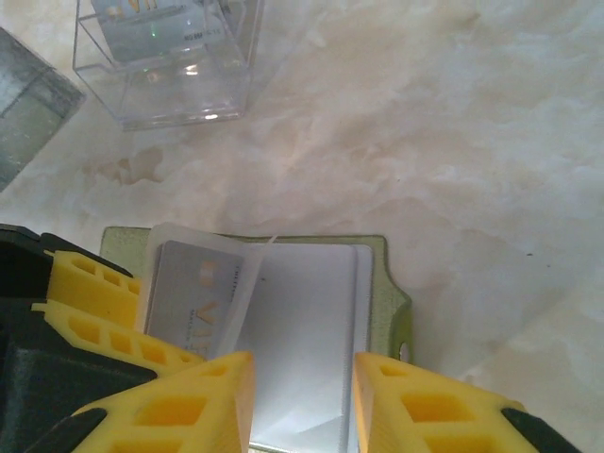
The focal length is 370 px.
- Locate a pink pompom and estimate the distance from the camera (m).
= Can't see any pink pompom
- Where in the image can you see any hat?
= Hat not visible
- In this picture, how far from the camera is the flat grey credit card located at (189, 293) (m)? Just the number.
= 0.158
